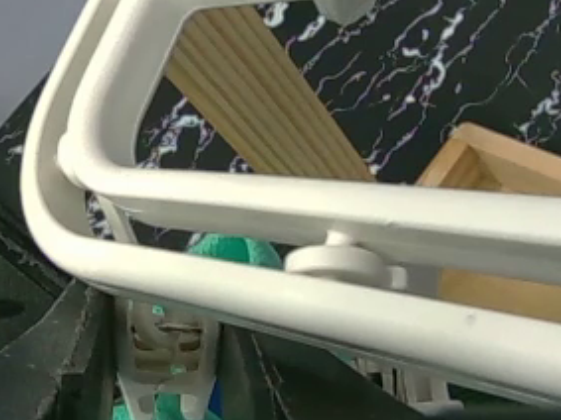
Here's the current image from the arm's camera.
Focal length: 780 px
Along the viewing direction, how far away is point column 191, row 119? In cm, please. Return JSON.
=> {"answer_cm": 75.7}
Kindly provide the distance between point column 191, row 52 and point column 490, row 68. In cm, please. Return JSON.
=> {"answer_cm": 37.6}
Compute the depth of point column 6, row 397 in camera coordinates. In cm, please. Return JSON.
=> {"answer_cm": 8.1}
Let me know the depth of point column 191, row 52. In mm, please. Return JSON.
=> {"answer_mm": 335}
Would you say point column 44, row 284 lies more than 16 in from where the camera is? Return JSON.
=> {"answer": false}
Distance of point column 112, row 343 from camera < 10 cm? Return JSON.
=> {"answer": false}
